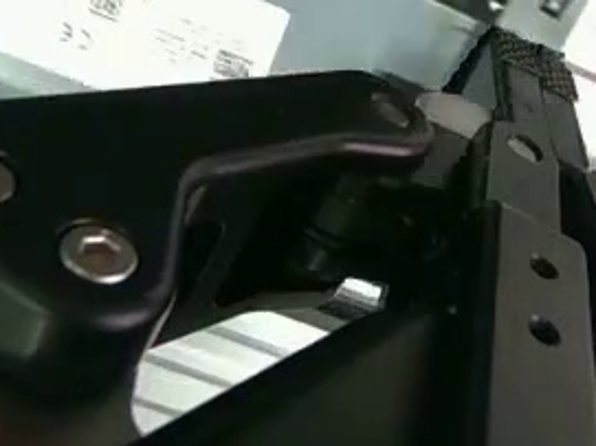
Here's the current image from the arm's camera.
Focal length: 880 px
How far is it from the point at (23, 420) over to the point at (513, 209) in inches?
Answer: Around 2.2 inches.
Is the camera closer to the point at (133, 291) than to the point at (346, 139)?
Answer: yes
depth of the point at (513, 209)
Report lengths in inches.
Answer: 4.0 inches.
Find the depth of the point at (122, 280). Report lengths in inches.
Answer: The camera is 3.0 inches from the point at (122, 280).
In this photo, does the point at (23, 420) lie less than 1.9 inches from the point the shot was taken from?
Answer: no
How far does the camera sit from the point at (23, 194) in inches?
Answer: Close to 3.2 inches.
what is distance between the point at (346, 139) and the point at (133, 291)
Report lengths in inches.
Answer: The distance is about 1.5 inches.
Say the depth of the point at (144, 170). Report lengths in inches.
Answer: The point at (144, 170) sits about 3.5 inches away.
